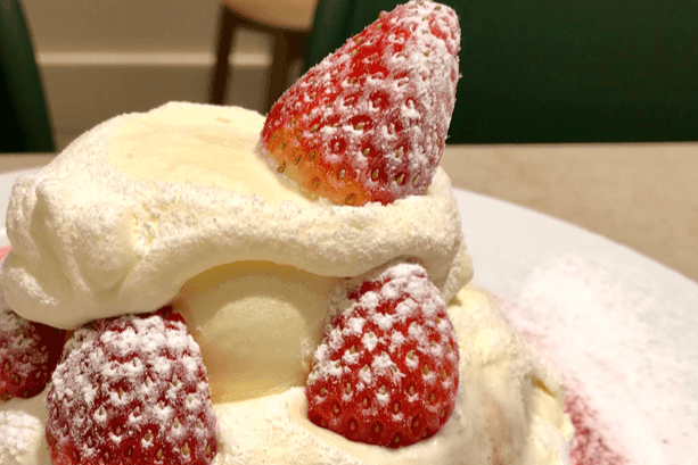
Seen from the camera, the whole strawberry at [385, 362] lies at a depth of 219 mm.
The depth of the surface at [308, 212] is 223 mm.
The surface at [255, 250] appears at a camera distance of 222 mm.
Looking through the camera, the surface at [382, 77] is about 219 mm away.
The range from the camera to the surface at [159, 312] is 225 mm.
